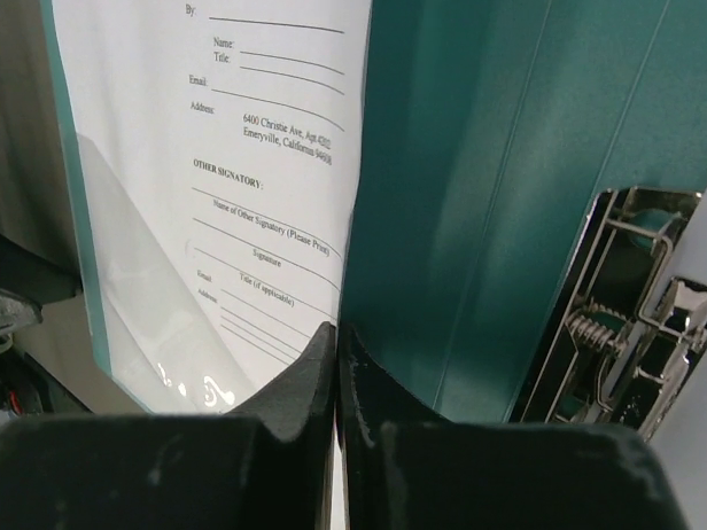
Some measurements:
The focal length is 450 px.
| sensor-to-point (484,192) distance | 4.3 inches |
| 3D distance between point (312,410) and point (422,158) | 2.7 inches |
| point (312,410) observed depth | 3.1 inches |
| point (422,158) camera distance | 4.6 inches |
